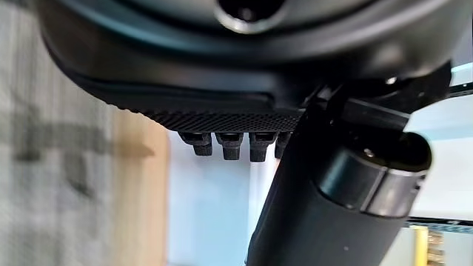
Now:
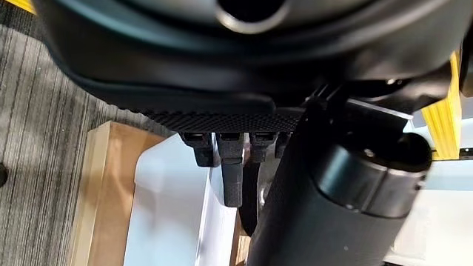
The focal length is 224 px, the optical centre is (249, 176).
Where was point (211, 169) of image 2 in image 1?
hidden
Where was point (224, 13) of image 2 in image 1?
on the gripper
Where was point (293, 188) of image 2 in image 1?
on the gripper
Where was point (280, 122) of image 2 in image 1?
on the gripper
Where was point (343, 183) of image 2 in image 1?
on the gripper
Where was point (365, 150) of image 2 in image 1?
on the gripper
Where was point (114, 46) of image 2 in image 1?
on the gripper
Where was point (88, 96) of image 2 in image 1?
hidden
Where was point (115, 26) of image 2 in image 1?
on the gripper
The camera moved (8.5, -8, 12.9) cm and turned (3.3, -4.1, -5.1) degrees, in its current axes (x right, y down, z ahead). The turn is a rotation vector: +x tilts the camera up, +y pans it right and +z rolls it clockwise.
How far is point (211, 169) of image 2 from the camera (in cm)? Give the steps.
Match in image 1: hidden, so can't triangulate
Depth by eye: about 20.7 cm
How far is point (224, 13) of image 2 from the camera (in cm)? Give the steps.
Match in image 1: it moves with the camera, so can't triangulate
Depth by eye: about 4.3 cm
